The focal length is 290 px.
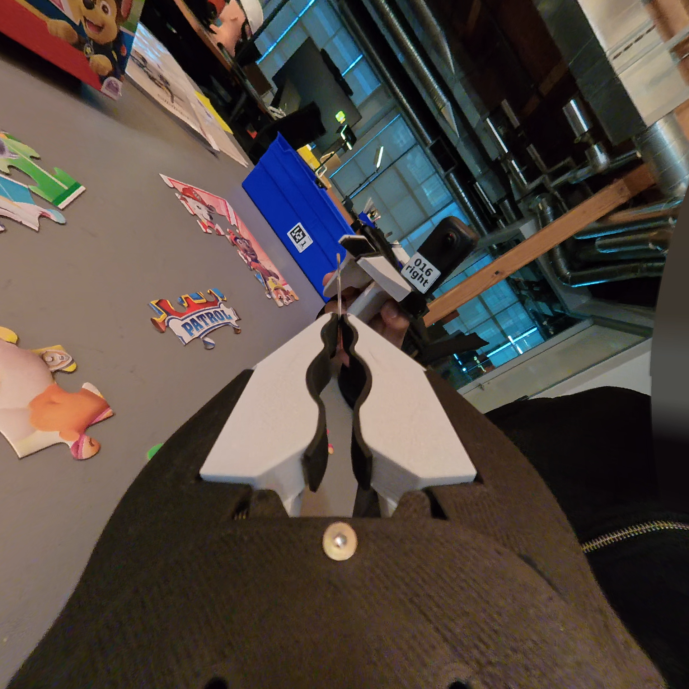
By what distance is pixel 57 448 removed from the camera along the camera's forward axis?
10.4 centimetres

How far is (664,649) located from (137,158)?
0.50 metres

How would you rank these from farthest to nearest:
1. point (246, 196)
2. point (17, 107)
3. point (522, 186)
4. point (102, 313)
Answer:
1. point (522, 186)
2. point (246, 196)
3. point (17, 107)
4. point (102, 313)

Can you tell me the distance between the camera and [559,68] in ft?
9.07

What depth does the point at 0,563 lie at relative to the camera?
80mm

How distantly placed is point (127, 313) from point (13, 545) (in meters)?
0.11

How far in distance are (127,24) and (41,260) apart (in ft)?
0.79

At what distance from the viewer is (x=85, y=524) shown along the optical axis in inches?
3.91

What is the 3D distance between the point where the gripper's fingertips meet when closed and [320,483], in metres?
0.12

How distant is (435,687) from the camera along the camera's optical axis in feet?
0.12

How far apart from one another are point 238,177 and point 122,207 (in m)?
0.36

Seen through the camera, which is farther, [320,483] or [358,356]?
[320,483]

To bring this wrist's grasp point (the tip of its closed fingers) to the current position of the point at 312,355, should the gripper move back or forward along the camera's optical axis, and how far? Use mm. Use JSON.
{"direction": "back", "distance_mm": 50}

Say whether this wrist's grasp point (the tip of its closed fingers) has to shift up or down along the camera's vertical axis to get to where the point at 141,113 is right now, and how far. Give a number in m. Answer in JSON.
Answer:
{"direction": "up", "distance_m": 0.246}

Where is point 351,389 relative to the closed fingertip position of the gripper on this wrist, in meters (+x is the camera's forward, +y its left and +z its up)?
(0.197, -0.008, -0.069)

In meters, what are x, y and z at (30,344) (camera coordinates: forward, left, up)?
(0.115, 0.125, 0.000)

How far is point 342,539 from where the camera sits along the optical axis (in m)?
0.05

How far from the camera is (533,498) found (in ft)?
0.20

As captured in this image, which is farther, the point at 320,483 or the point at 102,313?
the point at 320,483

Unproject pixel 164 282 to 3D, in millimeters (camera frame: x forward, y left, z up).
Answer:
(200, 125, 43)

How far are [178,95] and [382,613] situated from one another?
643 millimetres

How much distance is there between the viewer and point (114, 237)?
0.609 ft

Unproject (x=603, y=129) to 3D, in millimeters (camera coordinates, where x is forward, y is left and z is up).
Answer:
(2300, -2060, 1709)

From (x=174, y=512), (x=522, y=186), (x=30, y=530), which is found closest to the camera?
(x=174, y=512)

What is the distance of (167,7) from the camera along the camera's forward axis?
5.452ft

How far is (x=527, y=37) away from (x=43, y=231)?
4.57m
